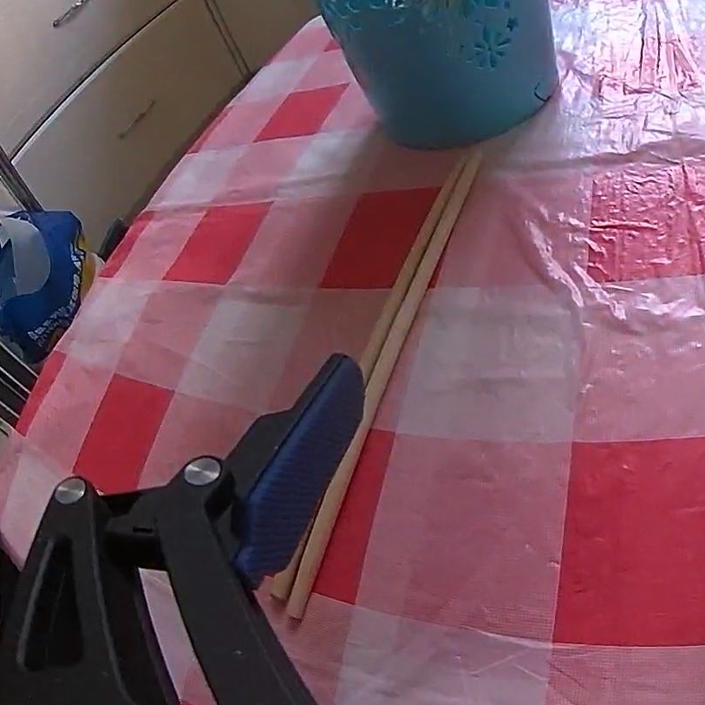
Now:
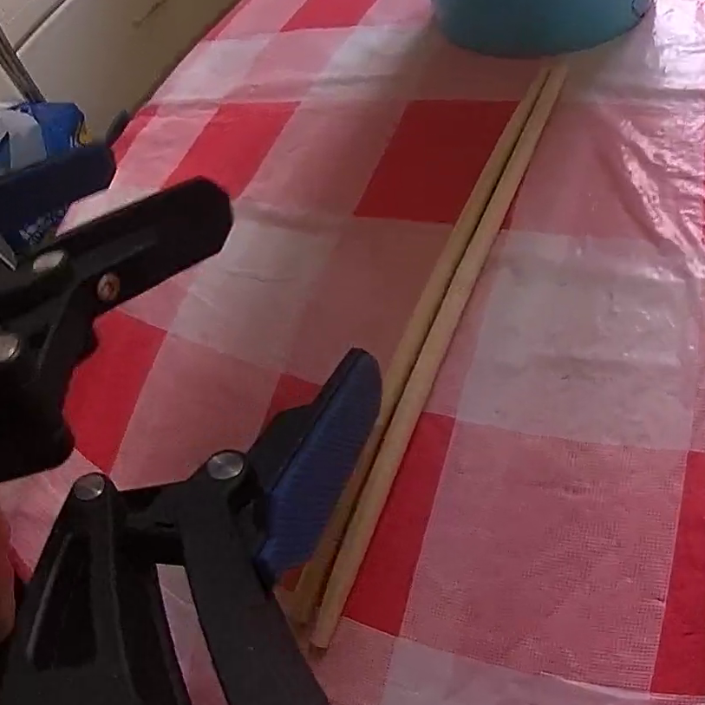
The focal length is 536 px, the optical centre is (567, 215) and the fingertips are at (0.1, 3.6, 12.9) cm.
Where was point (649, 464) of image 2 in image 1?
[542, 455]
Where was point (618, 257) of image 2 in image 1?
[518, 299]
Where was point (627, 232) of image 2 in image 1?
[526, 279]
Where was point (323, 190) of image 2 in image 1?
[295, 271]
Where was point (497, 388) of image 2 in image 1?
[426, 407]
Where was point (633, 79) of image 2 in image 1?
[536, 155]
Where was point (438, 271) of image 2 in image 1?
[380, 323]
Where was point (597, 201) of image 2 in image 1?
[503, 258]
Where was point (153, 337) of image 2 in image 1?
[163, 397]
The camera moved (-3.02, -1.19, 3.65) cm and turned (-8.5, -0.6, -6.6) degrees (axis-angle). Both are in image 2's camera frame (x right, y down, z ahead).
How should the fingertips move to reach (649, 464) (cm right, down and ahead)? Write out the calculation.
Match in image 1: (542, 455)
Lens distortion: too large to triangulate
Depth: about 11.0 cm
Right of the camera: about 1.9 cm
Down from the camera: about 5.6 cm
Offset = (right, down, depth) - fingertips = (1.9, 5.6, 11.0) - (0.1, 3.6, 12.9) = (1.8, 2.0, -1.9) cm
Between the fingers? maybe
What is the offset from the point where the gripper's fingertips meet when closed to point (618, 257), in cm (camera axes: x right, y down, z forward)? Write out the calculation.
Match in image 1: (518, 299)
Lens distortion: small
Without the rotation = (518, 299) rotated by (8.5, 0.6, 6.6) degrees = (520, 213)
Parallax in x = 520 - 618 = -98 px
Pixels from centre = 520 - 567 = -47 px
Depth = (focal length * move right - pixels from centre * move ahead) / parallax = (536 * (-3.02) - (-47) * 3.65) / (-98) = (-1618.72 - (-171.55)) / (-98) = -1447.17 / (-98) = 14.8 cm
Right of the camera = (x - centre x) * depth / focal length = (618 - 567) * 14.8 / 536 = 1.4 cm
Down from the camera = (y - centre y) * depth / focal length = (257 - 215) * 14.8 / 536 = 1.2 cm
Offset = (right, down, depth) - fingertips = (1.4, 1.2, 14.8) - (0.1, 3.6, 12.9) = (1.3, -2.4, 1.9) cm
Between the fingers? no
